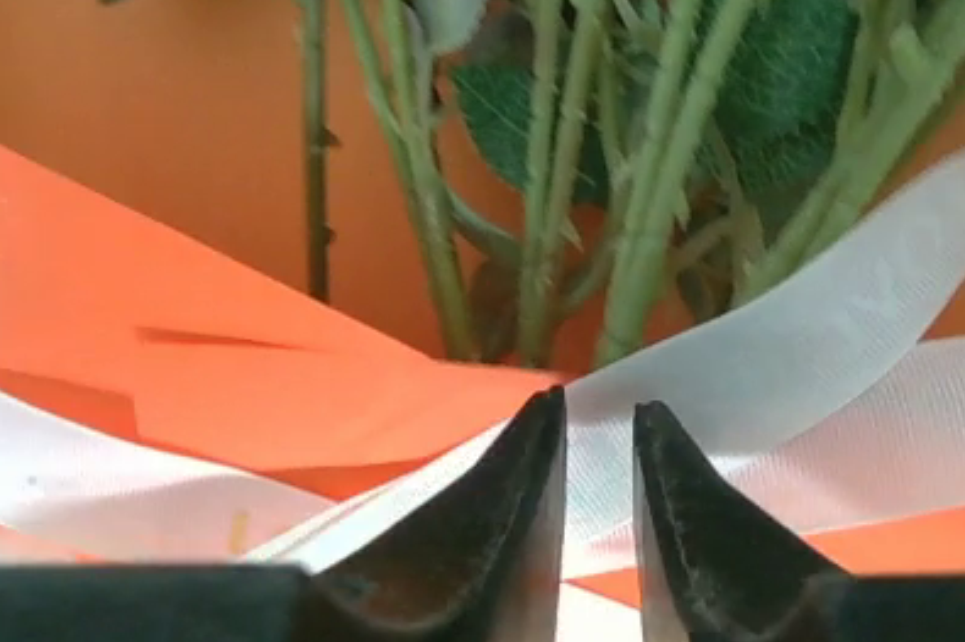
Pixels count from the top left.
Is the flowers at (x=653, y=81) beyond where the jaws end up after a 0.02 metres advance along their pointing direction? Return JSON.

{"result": true}

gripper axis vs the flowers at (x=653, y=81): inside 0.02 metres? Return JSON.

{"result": false}

